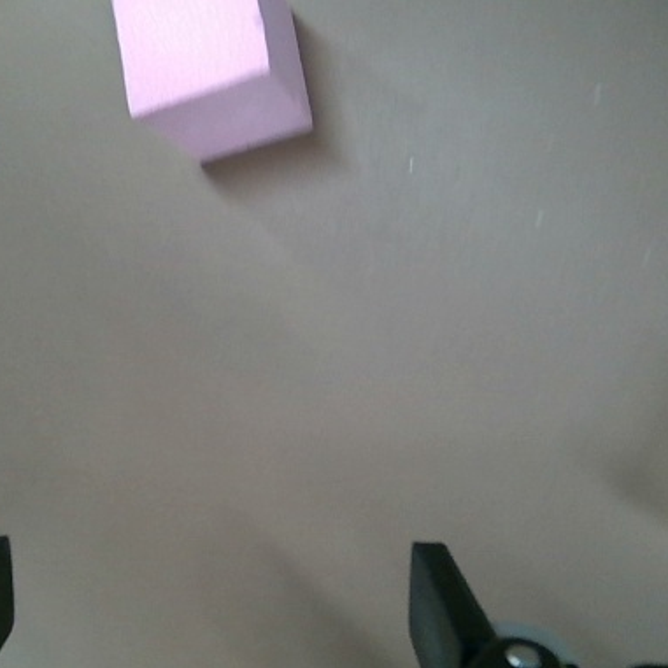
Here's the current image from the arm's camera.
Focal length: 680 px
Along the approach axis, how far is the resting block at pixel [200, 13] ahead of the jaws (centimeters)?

Approximately 12.0 centimetres

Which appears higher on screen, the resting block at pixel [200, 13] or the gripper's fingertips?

The resting block at pixel [200, 13]

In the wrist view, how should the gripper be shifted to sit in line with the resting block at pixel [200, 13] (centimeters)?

1.2 centimetres left, 16.3 centimetres up

